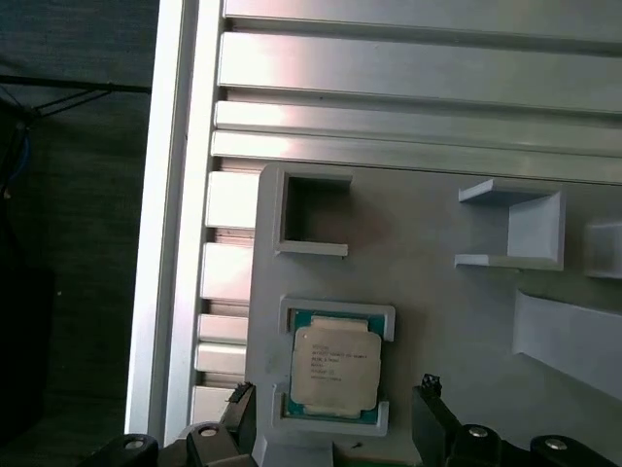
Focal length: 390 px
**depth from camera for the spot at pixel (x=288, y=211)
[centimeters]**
about 17.6 centimeters

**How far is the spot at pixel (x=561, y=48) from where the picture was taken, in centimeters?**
about 21.4 centimeters

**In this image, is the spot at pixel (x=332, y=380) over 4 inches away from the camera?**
yes

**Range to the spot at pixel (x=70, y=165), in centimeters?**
about 107.2 centimeters

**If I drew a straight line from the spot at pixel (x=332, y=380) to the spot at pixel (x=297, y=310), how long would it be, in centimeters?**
about 3.8 centimeters

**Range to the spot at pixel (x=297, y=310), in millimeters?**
about 195 millimeters

